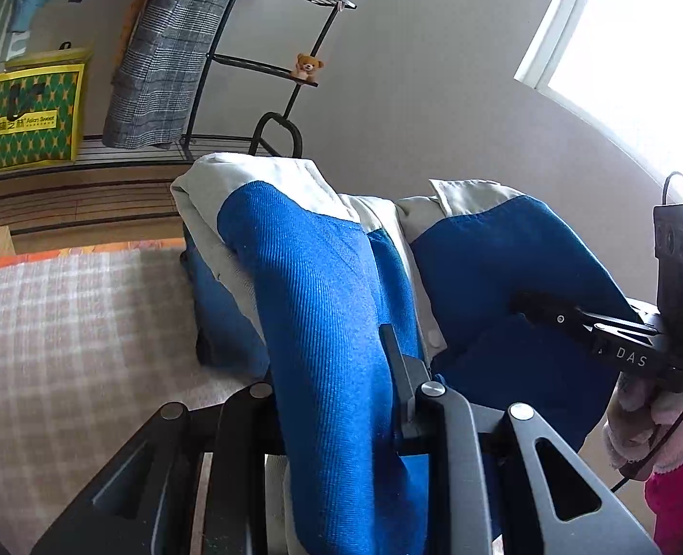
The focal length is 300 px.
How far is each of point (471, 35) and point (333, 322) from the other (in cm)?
126.1

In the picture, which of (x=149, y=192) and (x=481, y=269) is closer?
(x=481, y=269)

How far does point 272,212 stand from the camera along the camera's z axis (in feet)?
0.289

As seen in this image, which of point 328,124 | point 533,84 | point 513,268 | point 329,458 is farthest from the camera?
point 328,124

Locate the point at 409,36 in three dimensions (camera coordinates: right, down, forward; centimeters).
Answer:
(29.0, -102.1, 93.5)

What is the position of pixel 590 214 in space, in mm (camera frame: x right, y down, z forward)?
(772, -179, 665)

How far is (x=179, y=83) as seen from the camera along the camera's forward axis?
0.539 metres

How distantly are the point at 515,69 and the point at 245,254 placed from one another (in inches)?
44.82

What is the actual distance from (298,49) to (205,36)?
29.20 inches

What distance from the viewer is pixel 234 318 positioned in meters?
0.261

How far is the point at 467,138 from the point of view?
0.903 meters

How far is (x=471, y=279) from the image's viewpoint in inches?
7.74

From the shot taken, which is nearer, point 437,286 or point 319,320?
point 319,320

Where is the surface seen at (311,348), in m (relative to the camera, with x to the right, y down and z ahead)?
(-0.007, 0.016, 0.067)

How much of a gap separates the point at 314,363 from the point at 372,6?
5.396 feet

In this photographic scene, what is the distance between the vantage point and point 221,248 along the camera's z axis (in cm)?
10.1

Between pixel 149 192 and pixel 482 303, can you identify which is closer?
pixel 482 303

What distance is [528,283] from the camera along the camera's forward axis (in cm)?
17.8

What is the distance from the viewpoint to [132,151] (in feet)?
2.286

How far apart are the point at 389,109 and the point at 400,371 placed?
1.260 meters

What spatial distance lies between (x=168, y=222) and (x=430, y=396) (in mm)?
1060

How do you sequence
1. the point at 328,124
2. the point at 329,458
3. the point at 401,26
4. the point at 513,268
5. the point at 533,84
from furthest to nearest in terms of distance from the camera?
the point at 328,124, the point at 401,26, the point at 533,84, the point at 513,268, the point at 329,458

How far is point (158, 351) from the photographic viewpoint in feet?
0.865
